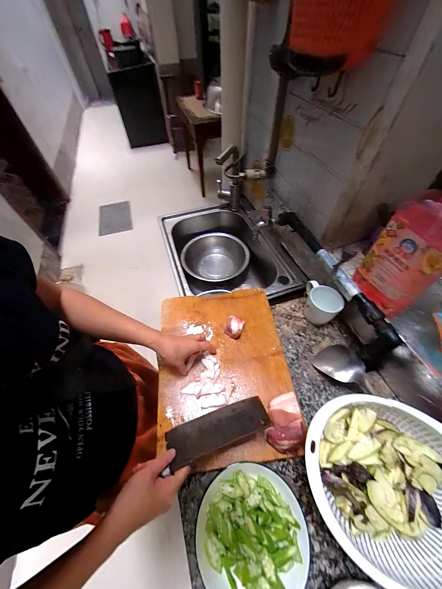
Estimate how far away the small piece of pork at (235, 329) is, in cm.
54.6
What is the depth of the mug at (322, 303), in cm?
57.0
